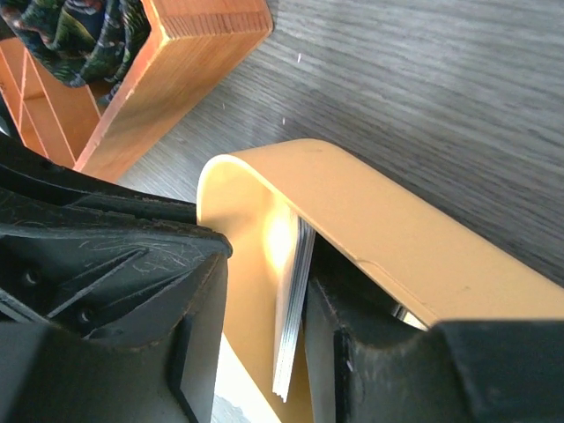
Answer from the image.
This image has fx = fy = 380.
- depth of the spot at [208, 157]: 21.7 centimeters.
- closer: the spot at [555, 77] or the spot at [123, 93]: The spot at [555, 77].
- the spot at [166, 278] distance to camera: 16.5 centimeters.
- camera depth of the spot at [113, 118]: 17.5 centimeters.
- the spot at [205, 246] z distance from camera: 15.7 centimeters.
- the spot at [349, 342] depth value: 6.7 centimeters.
